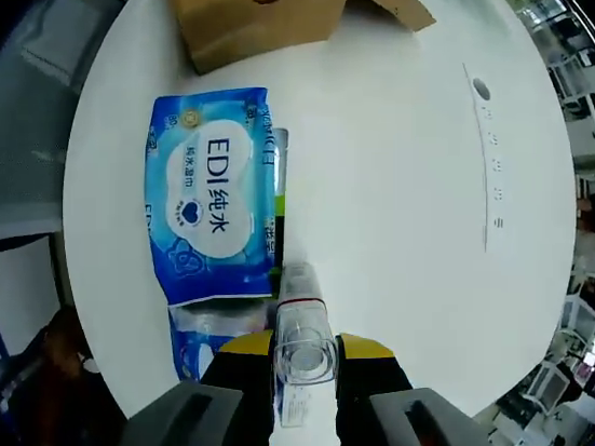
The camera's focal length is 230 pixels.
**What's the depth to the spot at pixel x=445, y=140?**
About 22.1 centimeters.

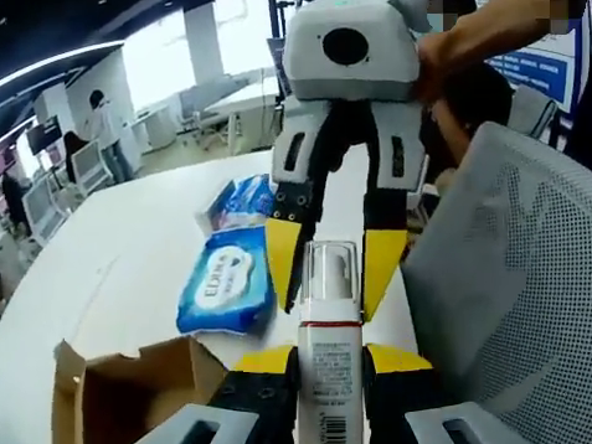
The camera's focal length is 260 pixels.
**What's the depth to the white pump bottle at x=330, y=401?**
About 8.5 centimeters.

